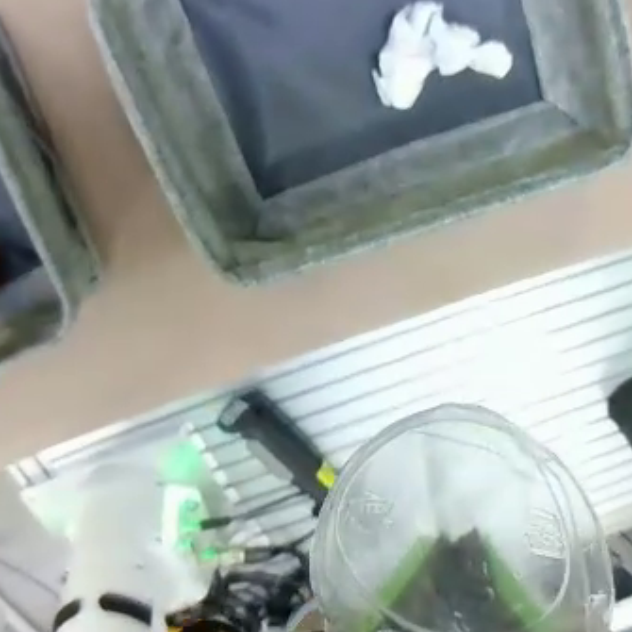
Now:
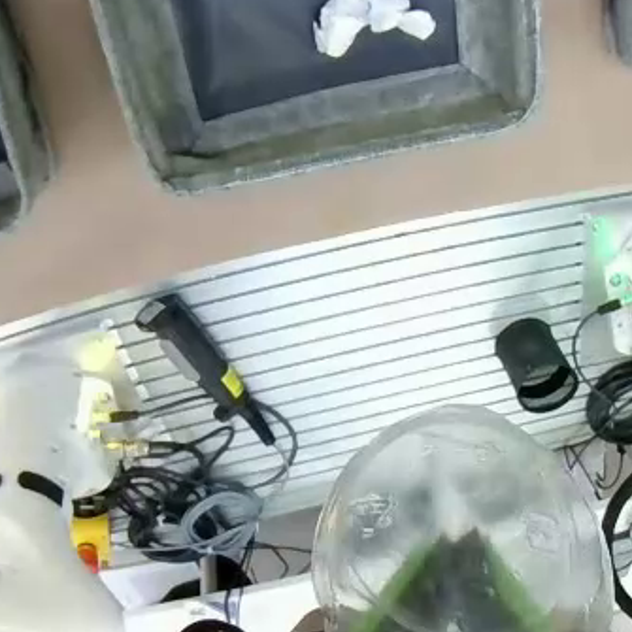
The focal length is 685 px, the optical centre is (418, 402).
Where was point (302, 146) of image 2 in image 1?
[379, 214]
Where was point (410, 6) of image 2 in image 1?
[480, 40]
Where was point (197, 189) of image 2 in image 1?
[265, 277]
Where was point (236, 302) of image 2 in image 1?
[326, 393]
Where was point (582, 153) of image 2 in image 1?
out of view
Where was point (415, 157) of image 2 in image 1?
[508, 213]
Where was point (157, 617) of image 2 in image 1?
out of view
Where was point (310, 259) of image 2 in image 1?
[400, 338]
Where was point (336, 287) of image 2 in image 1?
[432, 365]
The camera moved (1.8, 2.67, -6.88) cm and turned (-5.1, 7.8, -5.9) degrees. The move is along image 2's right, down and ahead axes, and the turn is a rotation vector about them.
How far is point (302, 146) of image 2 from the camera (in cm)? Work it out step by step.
In image 1: (379, 214)
Lens distortion: too large to triangulate
Estimated depth ≈ 49.5 cm
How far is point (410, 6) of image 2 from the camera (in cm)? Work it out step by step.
In image 1: (480, 40)
Lens distortion: too large to triangulate
Estimated depth ≈ 43.6 cm
